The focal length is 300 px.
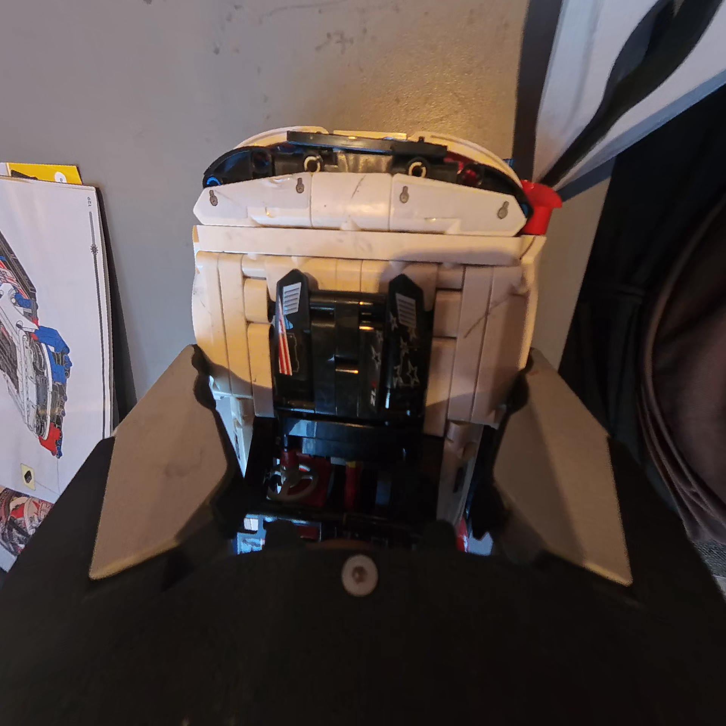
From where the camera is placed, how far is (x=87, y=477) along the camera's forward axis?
0.069m

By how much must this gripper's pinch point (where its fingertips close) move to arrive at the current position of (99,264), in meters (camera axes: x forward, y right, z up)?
(0.036, -0.163, 0.046)

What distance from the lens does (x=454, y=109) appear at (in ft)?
0.429

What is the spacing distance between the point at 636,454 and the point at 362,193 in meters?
0.297

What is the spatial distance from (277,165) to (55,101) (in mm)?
175

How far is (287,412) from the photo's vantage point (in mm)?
116

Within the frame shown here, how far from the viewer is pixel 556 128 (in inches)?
3.70

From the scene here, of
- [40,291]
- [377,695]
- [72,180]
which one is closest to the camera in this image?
[377,695]

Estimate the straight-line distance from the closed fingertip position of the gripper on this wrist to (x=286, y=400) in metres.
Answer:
0.056

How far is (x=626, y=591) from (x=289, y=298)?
10.2cm

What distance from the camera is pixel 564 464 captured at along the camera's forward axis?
7.3 centimetres

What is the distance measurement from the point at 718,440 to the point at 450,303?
217 mm

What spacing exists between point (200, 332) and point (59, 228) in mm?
164

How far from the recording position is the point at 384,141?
3.55 inches

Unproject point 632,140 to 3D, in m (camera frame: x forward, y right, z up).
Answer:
(0.093, 0.082, 0.068)

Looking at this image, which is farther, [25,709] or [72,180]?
[72,180]

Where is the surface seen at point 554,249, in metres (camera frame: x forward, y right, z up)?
(0.141, 0.088, 0.052)

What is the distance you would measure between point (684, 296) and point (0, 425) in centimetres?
52.6

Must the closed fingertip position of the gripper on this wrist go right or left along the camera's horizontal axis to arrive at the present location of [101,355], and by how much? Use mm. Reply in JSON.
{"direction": "left", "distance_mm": 175}

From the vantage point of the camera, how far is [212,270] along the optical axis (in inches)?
4.11

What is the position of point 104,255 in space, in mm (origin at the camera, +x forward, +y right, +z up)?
(187, -159, 66)

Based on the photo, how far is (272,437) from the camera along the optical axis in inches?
4.93

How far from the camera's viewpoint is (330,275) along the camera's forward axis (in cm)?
9.9

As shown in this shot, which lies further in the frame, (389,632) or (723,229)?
(723,229)

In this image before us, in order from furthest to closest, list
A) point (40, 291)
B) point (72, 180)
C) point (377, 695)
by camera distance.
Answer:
point (40, 291) → point (72, 180) → point (377, 695)

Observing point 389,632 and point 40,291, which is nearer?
point 389,632

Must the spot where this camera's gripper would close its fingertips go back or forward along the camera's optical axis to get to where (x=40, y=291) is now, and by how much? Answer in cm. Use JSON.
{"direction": "forward", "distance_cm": 5.5}
